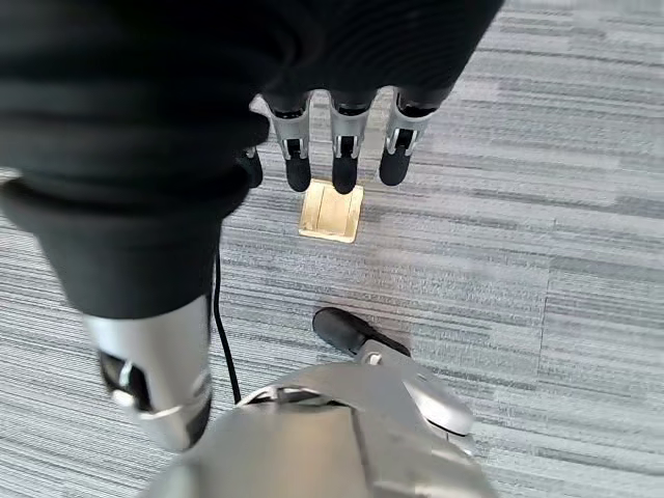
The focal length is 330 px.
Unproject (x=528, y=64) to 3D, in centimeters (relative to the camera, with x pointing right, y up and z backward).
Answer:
(36.4, 34.2, -55.9)

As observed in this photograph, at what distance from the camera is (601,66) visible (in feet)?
1.787

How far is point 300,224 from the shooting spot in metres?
0.575

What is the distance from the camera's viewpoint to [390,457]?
4.30 inches

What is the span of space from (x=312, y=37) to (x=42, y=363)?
841mm

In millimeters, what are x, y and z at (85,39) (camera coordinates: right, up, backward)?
(-28, 27, -39)

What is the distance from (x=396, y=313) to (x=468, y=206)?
0.727 feet

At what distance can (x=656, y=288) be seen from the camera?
52.4 centimetres

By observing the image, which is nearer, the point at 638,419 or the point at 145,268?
the point at 145,268

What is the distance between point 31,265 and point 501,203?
2.969ft

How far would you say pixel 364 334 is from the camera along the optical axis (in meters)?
0.529

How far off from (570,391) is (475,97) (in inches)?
20.45

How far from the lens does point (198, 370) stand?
2.86 inches

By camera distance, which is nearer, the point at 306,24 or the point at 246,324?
the point at 306,24

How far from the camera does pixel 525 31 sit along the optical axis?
0.562 m

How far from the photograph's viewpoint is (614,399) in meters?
0.529
